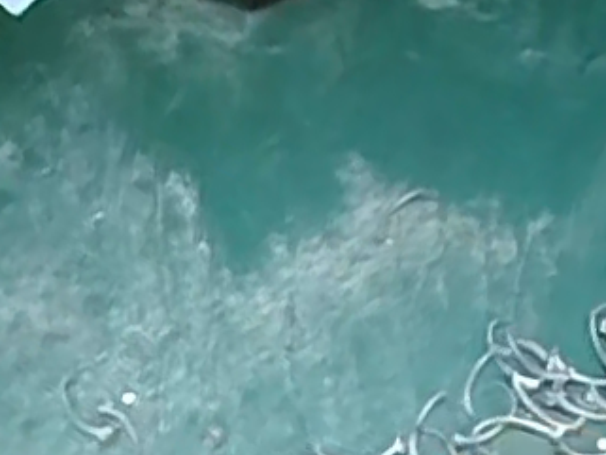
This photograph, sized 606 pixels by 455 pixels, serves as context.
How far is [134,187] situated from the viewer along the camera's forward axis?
0.484 m

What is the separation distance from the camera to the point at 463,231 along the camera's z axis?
450 mm

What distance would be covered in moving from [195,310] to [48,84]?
166mm

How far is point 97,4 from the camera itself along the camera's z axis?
58.3cm

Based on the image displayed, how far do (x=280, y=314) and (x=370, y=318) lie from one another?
3.5 cm

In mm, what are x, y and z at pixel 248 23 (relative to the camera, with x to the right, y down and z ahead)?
(-28, -105, 556)

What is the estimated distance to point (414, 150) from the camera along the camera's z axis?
482 millimetres

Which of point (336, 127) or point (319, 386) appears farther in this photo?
point (336, 127)

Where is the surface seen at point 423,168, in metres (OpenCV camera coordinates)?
(0.053, -0.025, 0.472)

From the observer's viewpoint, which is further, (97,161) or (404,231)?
(97,161)

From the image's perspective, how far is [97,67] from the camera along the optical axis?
0.539 meters

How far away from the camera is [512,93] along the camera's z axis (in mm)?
503

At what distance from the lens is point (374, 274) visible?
0.437 metres

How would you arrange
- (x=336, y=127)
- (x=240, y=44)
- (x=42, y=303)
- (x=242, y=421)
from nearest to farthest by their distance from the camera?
(x=242, y=421) < (x=42, y=303) < (x=336, y=127) < (x=240, y=44)

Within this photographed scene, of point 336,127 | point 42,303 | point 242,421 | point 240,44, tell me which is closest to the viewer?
point 242,421

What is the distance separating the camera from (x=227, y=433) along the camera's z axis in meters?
0.391

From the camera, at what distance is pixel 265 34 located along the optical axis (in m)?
0.545

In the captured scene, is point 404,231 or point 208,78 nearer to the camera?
point 404,231

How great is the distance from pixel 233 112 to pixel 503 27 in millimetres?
139

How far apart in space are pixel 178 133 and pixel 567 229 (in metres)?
0.182

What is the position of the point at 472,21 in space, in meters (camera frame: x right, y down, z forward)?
(0.086, -0.104, 0.541)

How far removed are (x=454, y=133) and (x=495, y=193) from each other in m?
0.043

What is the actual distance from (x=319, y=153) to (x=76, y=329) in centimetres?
13.2
